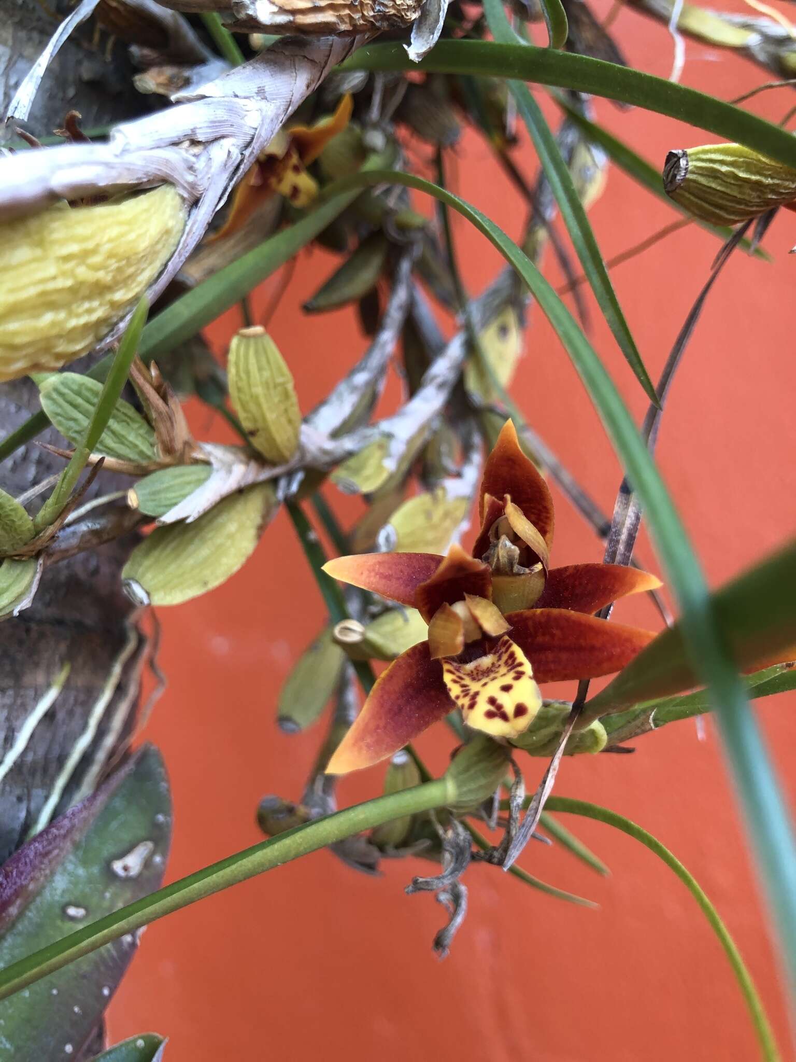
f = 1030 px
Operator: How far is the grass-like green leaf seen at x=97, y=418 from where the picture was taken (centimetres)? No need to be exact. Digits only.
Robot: 13
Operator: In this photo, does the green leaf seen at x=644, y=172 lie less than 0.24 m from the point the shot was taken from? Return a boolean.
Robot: True
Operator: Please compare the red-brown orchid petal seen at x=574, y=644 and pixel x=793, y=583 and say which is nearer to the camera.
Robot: pixel x=793, y=583
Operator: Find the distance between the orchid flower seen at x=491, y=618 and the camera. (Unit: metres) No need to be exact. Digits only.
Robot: 0.13
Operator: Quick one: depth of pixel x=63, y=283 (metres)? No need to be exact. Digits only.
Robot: 0.12
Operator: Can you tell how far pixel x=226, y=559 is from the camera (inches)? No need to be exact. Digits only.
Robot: 7
